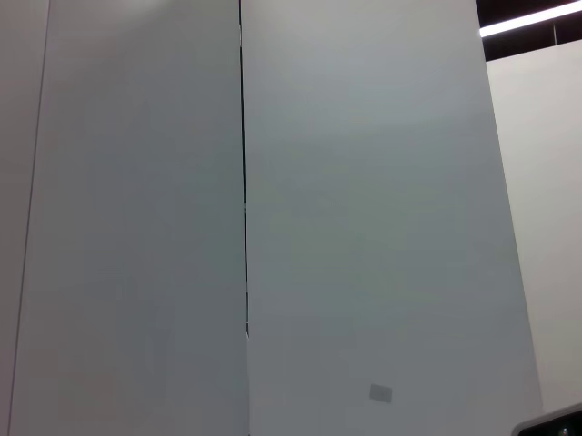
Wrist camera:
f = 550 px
**Question:** Between point [306, 397] and point [26, 100], which is further from where the shot was taken? Answer in JSON.
**Answer:** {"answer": "point [306, 397]"}

**Question:** With point [239, 192] as zero, what's the depth of point [518, 111] (m)? Answer in JSON.
**Answer:** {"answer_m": 1.50}

**Question:** Depth to point [577, 25], please. [m] Answer in JSON.
**Answer:** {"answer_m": 3.42}

**Question:** Where along the depth axis is point [550, 183], counting from the camera (m)? Answer in JSON.
**Answer:** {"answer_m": 2.23}

